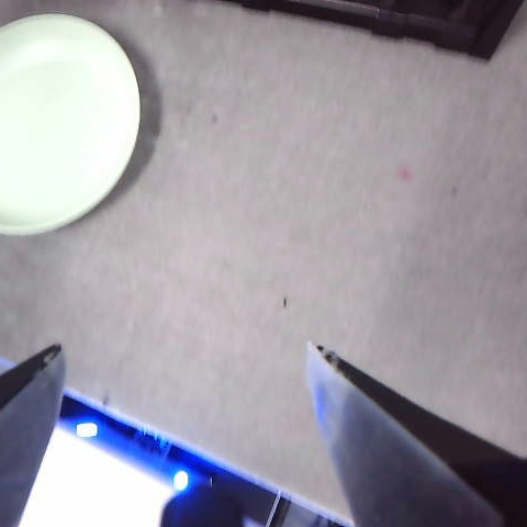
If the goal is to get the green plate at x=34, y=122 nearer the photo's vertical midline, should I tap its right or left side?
left

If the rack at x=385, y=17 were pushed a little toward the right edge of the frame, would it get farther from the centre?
yes

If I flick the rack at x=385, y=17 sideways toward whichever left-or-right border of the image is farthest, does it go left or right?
left

